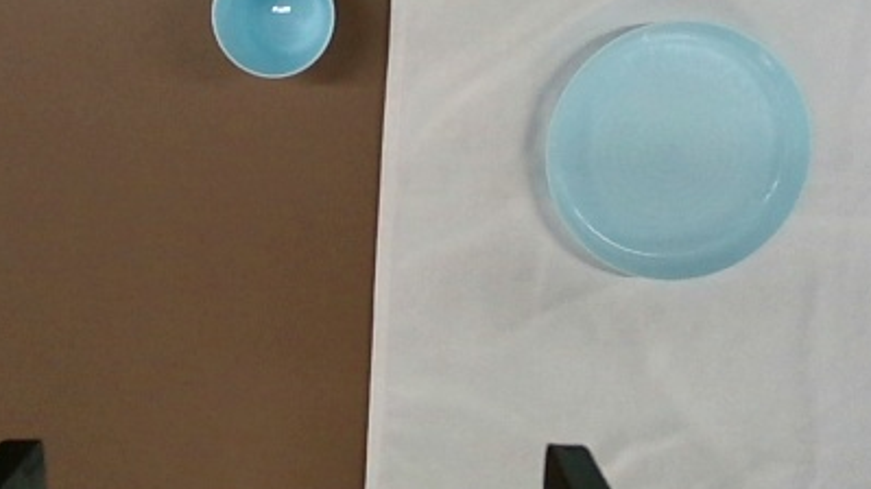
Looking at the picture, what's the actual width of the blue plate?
19 cm

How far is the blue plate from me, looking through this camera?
60 cm

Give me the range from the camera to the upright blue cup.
60 cm

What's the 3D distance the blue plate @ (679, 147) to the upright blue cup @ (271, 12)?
31 cm

